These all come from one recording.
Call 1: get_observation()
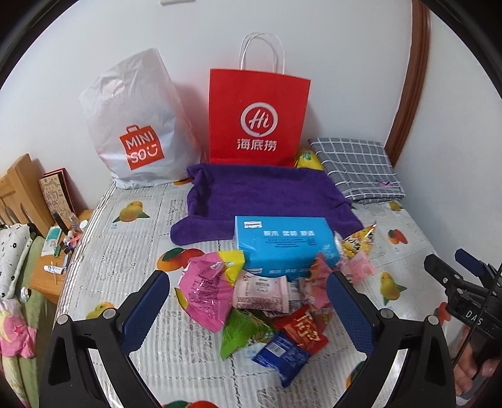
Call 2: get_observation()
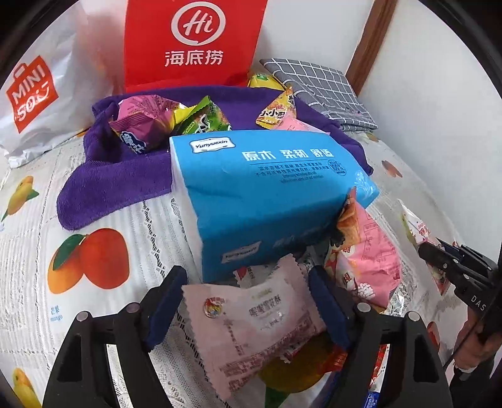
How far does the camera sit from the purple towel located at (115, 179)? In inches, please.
roughly 4.8 in
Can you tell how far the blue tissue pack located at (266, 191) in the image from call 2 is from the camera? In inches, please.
roughly 3.9 in
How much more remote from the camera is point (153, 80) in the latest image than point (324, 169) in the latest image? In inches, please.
roughly 4.0 in
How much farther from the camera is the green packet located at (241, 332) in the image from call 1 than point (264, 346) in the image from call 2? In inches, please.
3.5 in
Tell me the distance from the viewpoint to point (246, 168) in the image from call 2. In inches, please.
roughly 4.1 in
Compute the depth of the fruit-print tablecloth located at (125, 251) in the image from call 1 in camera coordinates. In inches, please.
roughly 11.5 in
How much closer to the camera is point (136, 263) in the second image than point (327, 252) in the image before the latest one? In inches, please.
5.7 in
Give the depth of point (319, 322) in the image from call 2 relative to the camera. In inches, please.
roughly 3.9 in
